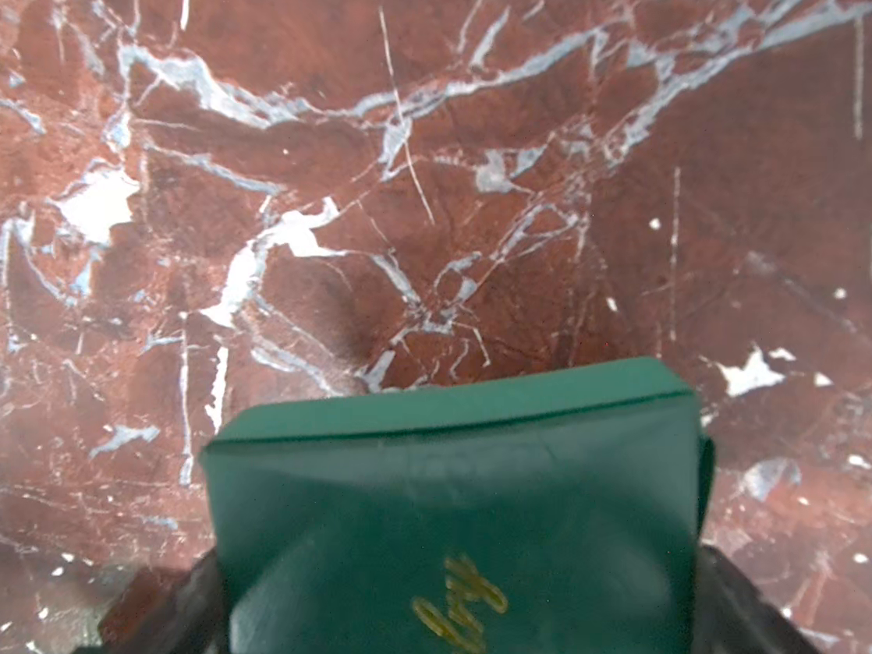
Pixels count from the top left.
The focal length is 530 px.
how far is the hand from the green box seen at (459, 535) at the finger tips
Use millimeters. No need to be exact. Around 16 mm.
